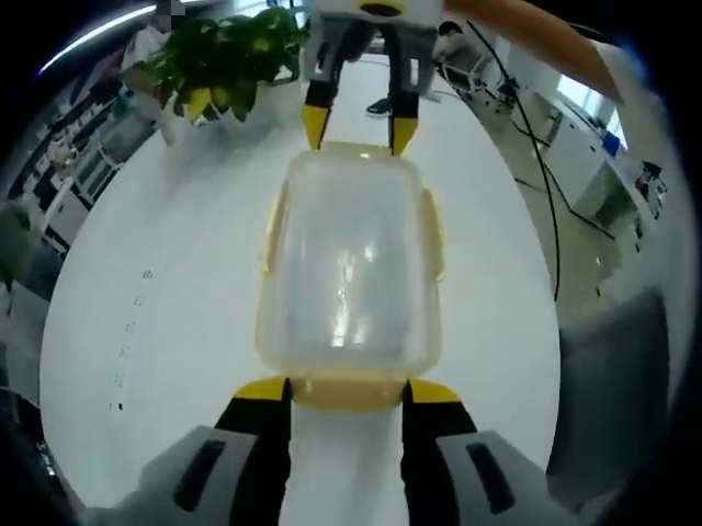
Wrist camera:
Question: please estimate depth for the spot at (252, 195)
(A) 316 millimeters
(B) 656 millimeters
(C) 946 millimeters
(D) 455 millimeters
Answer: (A) 316 millimeters

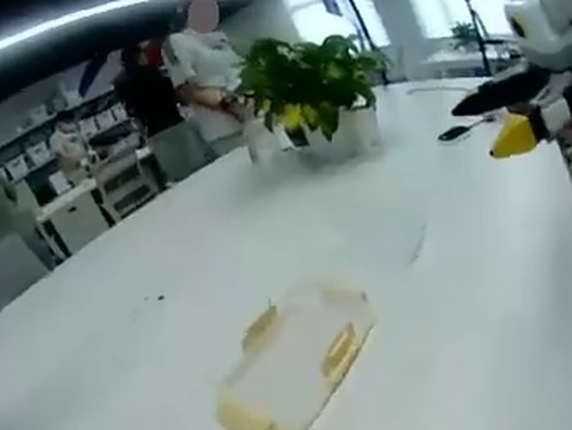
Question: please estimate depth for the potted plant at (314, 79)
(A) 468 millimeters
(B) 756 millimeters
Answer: (B) 756 millimeters

